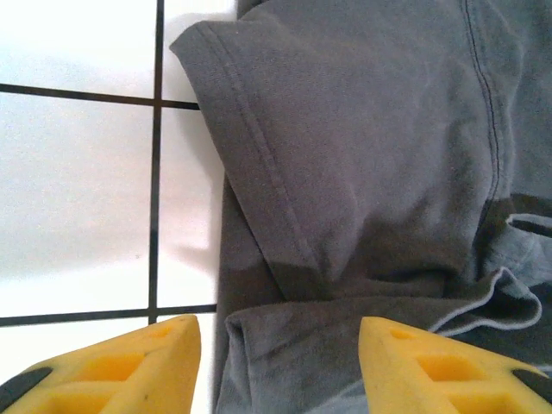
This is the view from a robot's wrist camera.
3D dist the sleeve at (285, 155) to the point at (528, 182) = 16.4 centimeters
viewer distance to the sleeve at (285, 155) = 16.1 centimeters
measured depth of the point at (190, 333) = 8.4 centimeters
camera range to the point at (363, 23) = 21.3 centimeters
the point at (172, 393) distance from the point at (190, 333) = 1.5 centimeters
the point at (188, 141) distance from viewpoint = 16.9 centimeters
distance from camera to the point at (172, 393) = 7.1 centimeters
